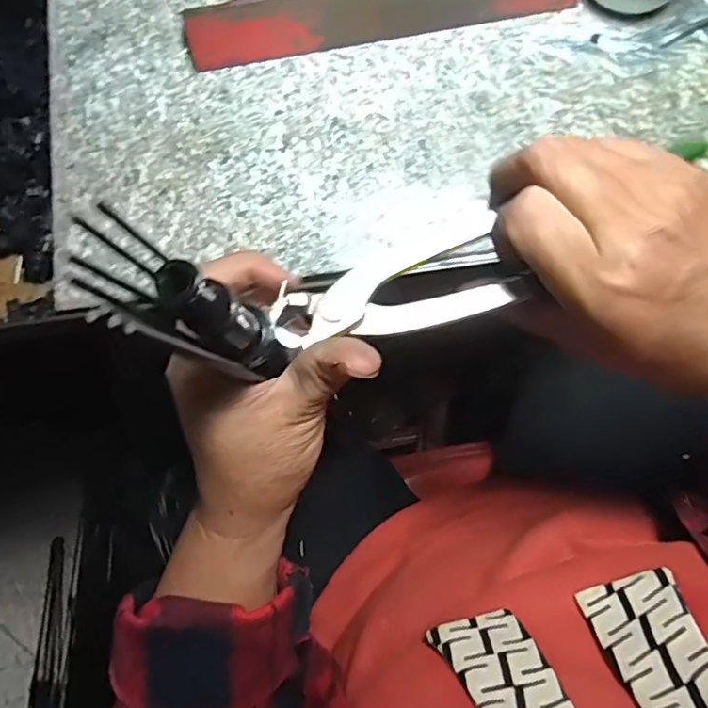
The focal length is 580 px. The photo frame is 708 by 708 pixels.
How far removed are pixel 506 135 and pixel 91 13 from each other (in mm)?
292

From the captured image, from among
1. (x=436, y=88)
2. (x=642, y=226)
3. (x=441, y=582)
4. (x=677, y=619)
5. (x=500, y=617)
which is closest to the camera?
(x=642, y=226)

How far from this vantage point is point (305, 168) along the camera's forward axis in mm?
354

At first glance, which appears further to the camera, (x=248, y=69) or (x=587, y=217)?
(x=248, y=69)

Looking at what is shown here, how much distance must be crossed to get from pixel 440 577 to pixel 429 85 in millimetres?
301

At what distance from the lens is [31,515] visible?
41.69 inches

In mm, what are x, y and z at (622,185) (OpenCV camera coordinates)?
(94, -60, 199)

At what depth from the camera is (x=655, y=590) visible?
25.3 cm

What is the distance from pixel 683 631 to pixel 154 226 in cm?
32.9

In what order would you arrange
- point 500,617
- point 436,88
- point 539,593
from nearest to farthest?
1. point 500,617
2. point 539,593
3. point 436,88

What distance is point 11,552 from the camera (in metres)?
1.061

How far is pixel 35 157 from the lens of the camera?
0.359 m

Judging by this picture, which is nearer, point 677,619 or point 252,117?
point 677,619

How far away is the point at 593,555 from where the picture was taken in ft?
1.005

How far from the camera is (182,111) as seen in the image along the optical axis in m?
0.360

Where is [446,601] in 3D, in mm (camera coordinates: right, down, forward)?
(48, 128, 315)

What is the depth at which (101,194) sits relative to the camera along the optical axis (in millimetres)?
348

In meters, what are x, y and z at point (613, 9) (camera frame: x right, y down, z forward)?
(0.172, -0.229, 0.367)

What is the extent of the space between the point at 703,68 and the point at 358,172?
0.242 meters

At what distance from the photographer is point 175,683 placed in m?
0.260

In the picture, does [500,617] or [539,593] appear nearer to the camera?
[500,617]

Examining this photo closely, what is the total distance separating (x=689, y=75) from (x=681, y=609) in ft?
1.066

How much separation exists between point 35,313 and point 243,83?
0.198 metres
